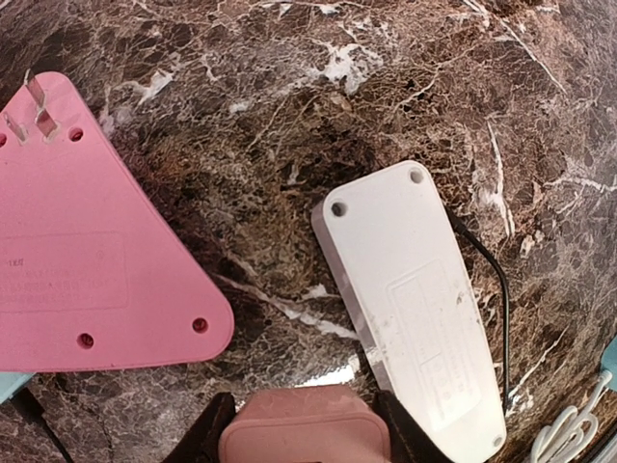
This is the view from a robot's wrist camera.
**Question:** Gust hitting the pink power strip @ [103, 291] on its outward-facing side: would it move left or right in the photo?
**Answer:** right

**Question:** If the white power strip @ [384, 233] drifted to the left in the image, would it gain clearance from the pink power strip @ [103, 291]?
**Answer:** no

